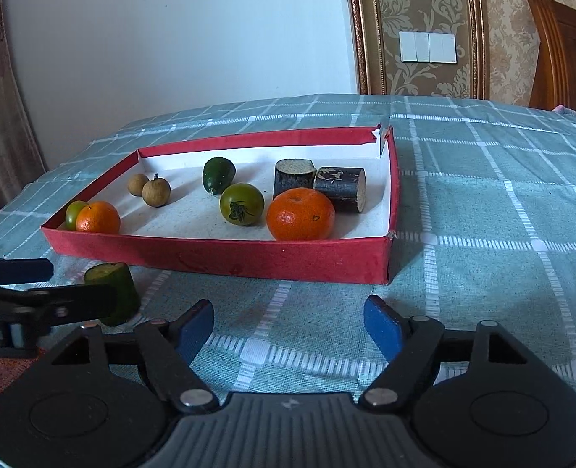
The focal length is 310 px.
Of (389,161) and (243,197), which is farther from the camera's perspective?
(389,161)

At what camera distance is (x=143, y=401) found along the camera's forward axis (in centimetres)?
5.1

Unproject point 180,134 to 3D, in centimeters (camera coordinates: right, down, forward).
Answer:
(-19.7, -18.2, 53.3)

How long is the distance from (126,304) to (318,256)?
12.6cm

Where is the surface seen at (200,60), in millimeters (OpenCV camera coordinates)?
(-269, -530, 832)

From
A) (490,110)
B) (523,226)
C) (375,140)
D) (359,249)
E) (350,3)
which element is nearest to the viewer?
(359,249)

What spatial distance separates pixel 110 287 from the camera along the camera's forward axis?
15.5 cm

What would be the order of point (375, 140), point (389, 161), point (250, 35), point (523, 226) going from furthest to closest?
point (250, 35) > point (375, 140) > point (389, 161) > point (523, 226)

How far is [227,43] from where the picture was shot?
2.628 feet

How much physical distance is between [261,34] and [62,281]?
85.1cm

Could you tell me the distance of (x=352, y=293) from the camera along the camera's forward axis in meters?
0.18

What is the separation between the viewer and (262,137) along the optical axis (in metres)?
0.34

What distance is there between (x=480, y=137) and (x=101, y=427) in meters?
0.46

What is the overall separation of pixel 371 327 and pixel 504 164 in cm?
28.4

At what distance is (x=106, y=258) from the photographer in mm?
234

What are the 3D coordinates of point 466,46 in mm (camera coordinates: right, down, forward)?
(525, -547, 689)

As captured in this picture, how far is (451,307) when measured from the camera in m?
0.16

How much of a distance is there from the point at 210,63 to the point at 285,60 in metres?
0.23

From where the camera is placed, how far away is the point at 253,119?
526 mm

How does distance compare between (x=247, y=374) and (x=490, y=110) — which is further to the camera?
(x=490, y=110)

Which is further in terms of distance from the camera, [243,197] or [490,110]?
[490,110]

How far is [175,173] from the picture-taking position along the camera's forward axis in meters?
0.37

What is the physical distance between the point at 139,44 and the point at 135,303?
3.174 ft
